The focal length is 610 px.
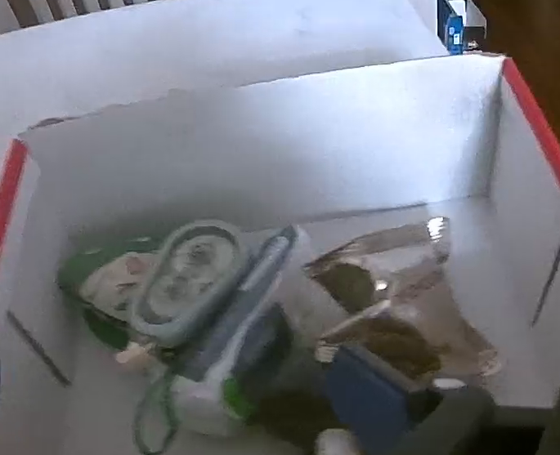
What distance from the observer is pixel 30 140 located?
32.0cm

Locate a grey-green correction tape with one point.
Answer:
[190, 283]

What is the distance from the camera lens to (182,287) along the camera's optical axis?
312mm

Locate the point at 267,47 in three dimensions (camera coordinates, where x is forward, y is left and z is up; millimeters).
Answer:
(529, 8, 160)

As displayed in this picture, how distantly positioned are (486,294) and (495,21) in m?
1.76

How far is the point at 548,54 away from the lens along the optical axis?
5.588 feet

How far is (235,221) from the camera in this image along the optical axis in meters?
0.38

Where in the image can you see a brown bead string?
(395, 344)

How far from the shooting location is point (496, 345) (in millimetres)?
318

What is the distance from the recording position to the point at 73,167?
337 millimetres

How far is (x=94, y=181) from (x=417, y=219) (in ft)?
0.66

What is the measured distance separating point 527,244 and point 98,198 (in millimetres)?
251

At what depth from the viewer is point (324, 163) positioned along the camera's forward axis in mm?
357

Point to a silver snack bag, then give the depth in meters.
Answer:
(411, 258), 0.314 meters

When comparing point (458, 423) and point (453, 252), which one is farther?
point (453, 252)

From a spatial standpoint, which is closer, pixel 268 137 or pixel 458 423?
pixel 458 423

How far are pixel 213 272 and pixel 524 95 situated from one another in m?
0.19

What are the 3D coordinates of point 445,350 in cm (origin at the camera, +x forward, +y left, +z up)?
(29.2, -8.4, -6.0)

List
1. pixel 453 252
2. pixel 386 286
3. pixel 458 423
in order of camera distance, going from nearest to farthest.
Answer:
pixel 458 423
pixel 386 286
pixel 453 252

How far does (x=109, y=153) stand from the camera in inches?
13.17
